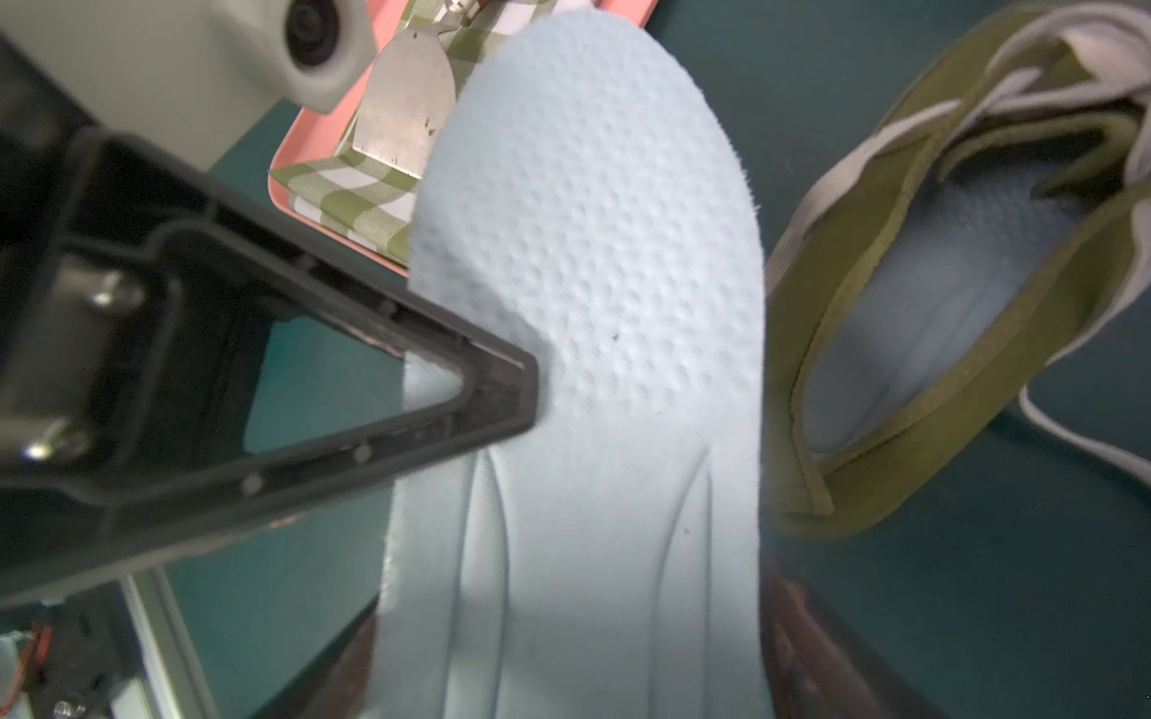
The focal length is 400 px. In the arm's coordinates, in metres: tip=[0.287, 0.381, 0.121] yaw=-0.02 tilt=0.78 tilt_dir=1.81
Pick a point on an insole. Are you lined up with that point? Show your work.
Insole: pixel (981, 233)
Going straight down, the gripper lands at: (582, 584)
Offset right in the picture ≈ 0.164 m
Offset up in the picture ≈ 0.126 m
Picture right, in the arm's axes = (cos(yaw), sin(yaw)) = (cos(-0.02), sin(-0.02)) = (1.000, -0.020)
Picture up, in the arm's axes = (-sin(yaw), cos(yaw)) = (0.020, 1.000)
Move = offset right × picture right + offset up × picture up = 0.164 × (1.000, -0.020) + 0.126 × (0.020, 1.000) = (0.167, 0.123) m
Target = tip + move = (0.287, 0.381) + (0.167, 0.123) = (0.454, 0.504) m
Length of the move = √(0.167² + 0.123²) = 0.207 m
Lined up (within 0.02 m)? 0.207 ≥ 0.02, so no
